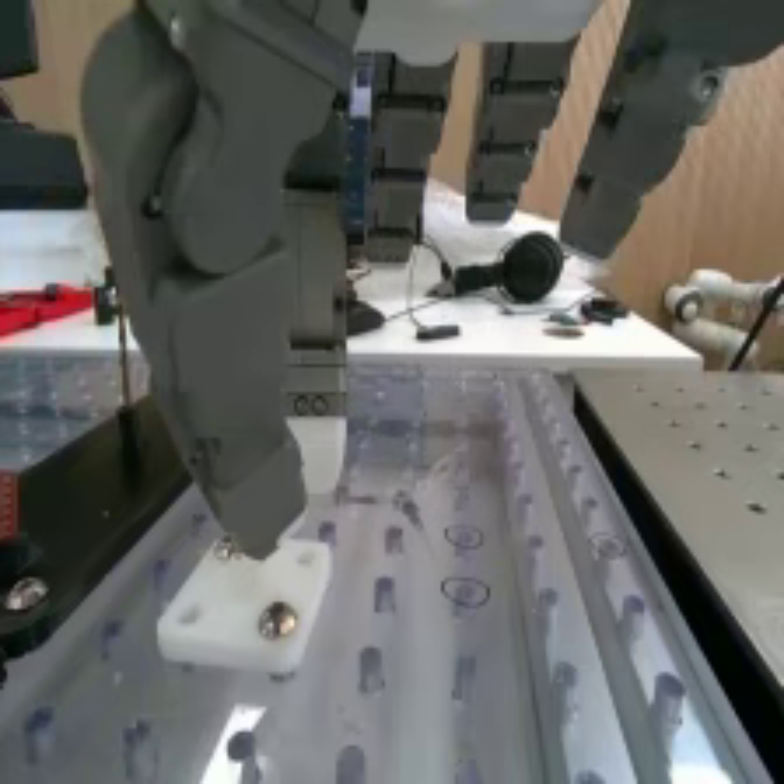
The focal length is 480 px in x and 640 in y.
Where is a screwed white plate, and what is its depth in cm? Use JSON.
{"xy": [225, 631], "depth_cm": 12.5}
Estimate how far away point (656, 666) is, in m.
0.123
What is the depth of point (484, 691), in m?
0.118
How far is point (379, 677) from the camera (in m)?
0.122
